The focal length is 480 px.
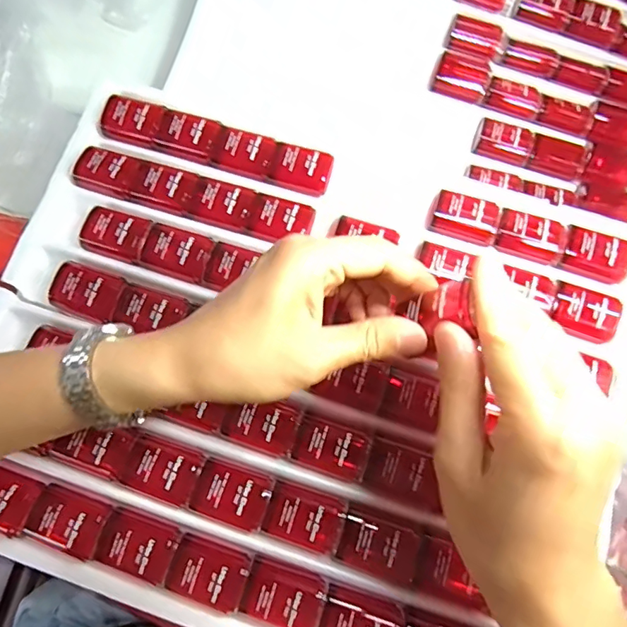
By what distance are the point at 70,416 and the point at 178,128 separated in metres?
0.21

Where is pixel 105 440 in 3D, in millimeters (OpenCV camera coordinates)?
(-119, 72, 274)

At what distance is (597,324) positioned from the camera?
0.961 feet

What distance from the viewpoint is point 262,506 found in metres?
0.27

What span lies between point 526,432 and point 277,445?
15.1cm

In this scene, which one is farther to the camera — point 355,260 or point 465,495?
point 355,260

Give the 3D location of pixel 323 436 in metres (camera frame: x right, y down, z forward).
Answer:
(0.006, 0.070, 0.274)

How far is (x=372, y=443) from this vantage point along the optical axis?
27.6cm

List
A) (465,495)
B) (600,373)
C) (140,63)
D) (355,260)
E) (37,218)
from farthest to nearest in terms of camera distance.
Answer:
(140,63), (37,218), (600,373), (355,260), (465,495)

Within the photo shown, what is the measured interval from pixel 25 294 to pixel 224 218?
137mm

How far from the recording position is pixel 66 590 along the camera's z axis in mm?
400

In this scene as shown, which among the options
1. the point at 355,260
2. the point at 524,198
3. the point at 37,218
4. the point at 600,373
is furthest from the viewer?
the point at 524,198

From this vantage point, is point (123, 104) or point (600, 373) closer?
point (600, 373)

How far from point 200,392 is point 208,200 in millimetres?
158

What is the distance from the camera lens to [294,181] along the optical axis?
0.32 meters

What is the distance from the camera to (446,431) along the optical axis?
0.19 meters

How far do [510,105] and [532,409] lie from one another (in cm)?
31.4

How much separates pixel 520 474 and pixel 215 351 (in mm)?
120

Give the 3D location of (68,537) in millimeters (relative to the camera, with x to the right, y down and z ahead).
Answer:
(-134, 123, 263)

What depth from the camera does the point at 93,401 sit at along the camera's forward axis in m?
0.20

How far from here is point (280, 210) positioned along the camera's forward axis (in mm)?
312

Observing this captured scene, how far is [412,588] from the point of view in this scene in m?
0.26

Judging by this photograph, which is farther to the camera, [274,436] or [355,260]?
[274,436]
